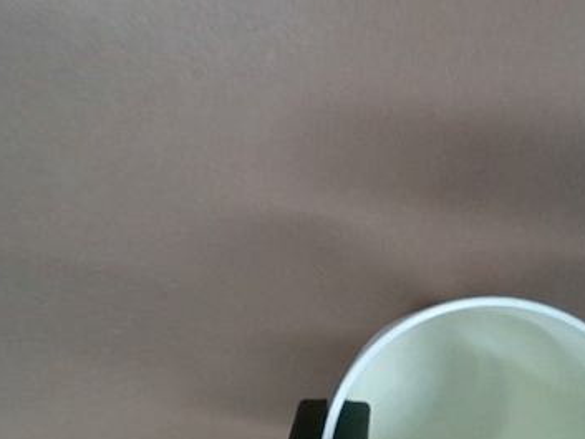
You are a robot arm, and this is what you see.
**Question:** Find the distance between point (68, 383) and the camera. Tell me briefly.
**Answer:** About 244 millimetres.

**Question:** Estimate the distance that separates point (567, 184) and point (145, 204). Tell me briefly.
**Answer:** Estimated: 141 millimetres.

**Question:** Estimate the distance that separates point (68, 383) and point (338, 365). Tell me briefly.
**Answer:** They're about 99 millimetres apart.

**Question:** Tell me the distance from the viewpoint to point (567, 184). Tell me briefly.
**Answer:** About 202 millimetres.

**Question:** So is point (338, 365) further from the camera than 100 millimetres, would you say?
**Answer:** Yes

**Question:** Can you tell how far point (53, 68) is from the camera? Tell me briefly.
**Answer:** 219 millimetres.

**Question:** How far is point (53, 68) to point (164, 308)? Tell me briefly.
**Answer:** The distance is about 88 millimetres.

